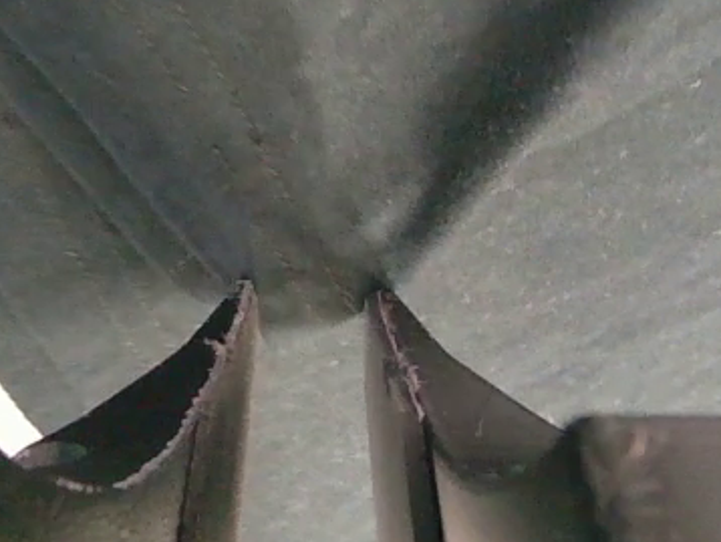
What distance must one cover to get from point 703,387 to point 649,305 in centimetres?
6.7

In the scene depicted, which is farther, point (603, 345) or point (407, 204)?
point (603, 345)

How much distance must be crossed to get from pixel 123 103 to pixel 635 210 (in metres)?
0.118

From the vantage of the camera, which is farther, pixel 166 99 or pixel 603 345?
pixel 603 345

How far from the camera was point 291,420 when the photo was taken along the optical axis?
0.659 ft

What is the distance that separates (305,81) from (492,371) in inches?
4.39

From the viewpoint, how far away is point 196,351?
10.9 centimetres

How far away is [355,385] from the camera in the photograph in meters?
0.198

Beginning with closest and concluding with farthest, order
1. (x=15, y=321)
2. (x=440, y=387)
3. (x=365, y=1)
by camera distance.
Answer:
(x=440, y=387), (x=365, y=1), (x=15, y=321)

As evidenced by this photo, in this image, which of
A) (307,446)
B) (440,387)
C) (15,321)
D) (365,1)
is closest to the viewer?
(440,387)

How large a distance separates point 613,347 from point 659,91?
0.090 m

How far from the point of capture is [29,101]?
11.6cm

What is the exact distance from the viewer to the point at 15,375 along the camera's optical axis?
161 millimetres

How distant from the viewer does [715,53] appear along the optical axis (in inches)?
6.05

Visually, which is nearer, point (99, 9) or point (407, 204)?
point (99, 9)

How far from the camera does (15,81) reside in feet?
0.368

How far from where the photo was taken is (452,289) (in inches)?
7.13

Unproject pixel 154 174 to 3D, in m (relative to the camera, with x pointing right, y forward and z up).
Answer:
(-0.035, 0.132, 0.016)

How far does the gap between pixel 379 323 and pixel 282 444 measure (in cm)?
9.5

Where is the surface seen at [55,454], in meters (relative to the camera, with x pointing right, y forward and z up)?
(-0.028, 0.073, -0.017)

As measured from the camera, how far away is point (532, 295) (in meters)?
0.194

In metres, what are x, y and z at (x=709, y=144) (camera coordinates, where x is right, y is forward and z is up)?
(0.077, 0.174, 0.028)

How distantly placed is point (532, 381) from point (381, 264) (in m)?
0.079
